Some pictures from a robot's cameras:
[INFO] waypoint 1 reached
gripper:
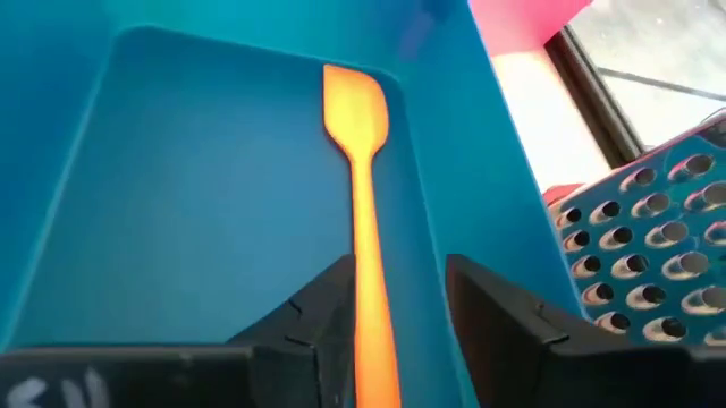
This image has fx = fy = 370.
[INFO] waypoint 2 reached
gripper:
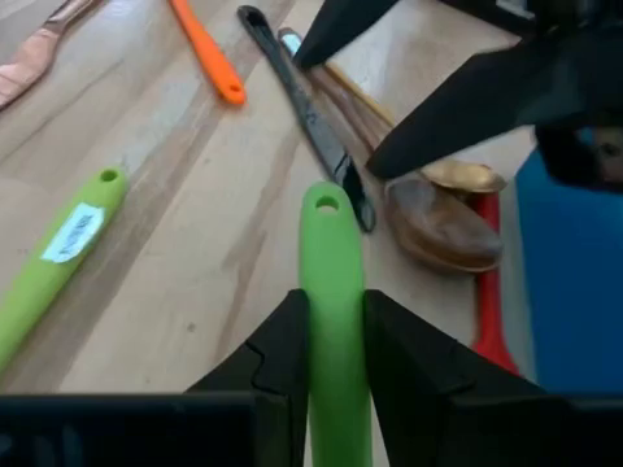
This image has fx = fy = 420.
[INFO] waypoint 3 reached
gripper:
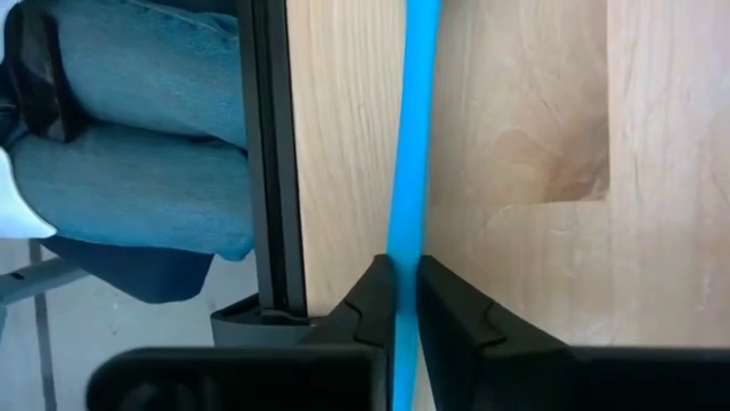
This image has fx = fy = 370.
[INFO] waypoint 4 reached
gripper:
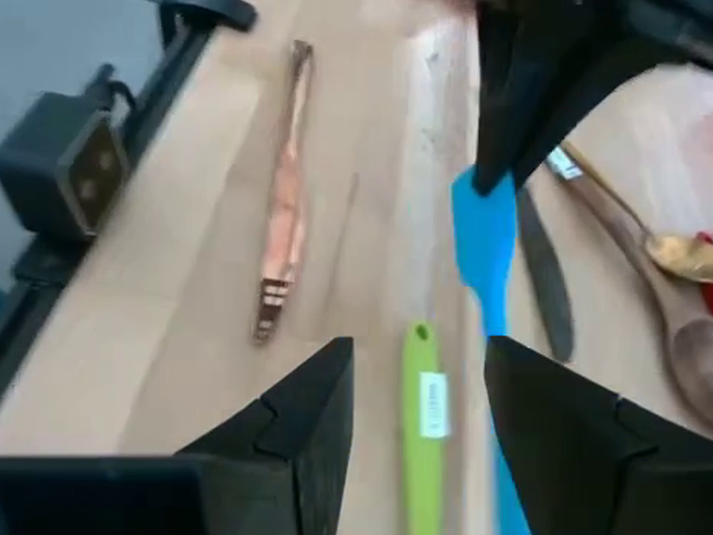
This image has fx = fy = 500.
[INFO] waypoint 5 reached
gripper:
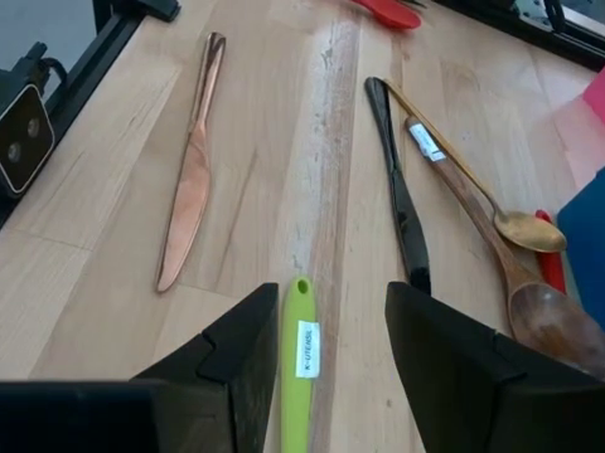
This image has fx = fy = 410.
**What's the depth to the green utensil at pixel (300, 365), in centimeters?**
20.1 cm

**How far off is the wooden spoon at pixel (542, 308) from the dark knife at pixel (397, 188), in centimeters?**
12.5 cm

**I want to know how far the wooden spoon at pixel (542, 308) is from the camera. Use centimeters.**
26.7 cm

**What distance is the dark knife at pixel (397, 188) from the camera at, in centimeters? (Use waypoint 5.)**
30.8 cm

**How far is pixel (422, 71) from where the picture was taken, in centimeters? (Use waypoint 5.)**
41.9 cm

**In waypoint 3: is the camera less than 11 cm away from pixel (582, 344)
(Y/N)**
Y

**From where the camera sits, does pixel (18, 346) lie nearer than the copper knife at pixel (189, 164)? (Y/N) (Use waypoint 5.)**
Y

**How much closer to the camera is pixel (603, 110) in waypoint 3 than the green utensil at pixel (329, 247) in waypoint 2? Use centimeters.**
3.0 cm

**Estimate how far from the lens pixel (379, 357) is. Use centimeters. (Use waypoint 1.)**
14.9 cm

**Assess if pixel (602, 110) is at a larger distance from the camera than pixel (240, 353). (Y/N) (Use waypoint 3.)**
Y

